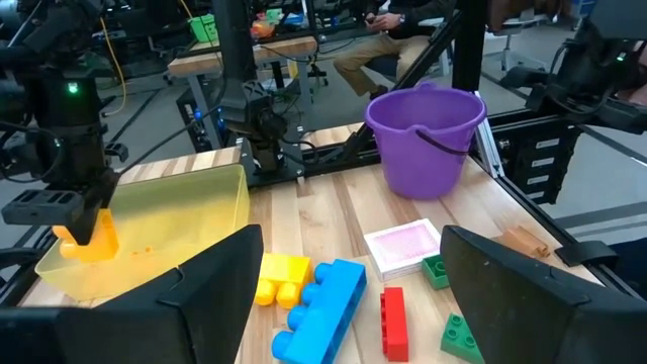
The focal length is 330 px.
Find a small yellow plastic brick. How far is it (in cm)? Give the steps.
Pixel: (286, 269)
Edges: (280, 305), (288, 255)
Apparent size = √((288 - 280)² + (305 - 255)²) = 51 px
Actual size ≈ 6.0 cm
Distance from the camera = focal length × actual size / apparent size = 330 × 6.0 / 51 = 38.8 cm
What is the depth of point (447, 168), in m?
0.457
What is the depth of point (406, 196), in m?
0.513
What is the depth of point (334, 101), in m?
2.973
